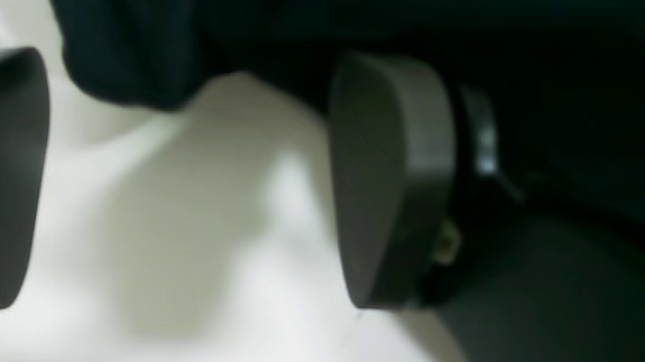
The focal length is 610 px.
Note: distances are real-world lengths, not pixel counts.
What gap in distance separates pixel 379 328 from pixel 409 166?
0.073 metres

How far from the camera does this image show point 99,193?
0.417ft

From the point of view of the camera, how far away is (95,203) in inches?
5.02

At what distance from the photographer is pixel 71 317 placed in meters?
0.133

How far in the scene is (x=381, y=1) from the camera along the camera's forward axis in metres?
0.118

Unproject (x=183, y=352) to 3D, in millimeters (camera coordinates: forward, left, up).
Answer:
(139, 32, -39)

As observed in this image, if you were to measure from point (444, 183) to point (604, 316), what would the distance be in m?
0.022

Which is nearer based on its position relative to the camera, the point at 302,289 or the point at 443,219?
the point at 443,219

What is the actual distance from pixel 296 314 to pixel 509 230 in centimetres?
6.9

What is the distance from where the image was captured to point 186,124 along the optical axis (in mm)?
126

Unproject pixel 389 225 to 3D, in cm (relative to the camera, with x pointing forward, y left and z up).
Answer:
(8.6, -0.8, -0.6)

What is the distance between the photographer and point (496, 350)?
8.9 cm

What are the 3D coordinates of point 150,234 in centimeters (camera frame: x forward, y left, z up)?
(13.1, 3.8, -1.2)

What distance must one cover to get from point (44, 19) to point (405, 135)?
0.079 meters

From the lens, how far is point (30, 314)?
0.132 metres

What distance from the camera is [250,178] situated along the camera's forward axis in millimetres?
132

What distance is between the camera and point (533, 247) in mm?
80

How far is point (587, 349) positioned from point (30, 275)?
108 millimetres

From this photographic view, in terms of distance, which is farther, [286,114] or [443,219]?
[286,114]
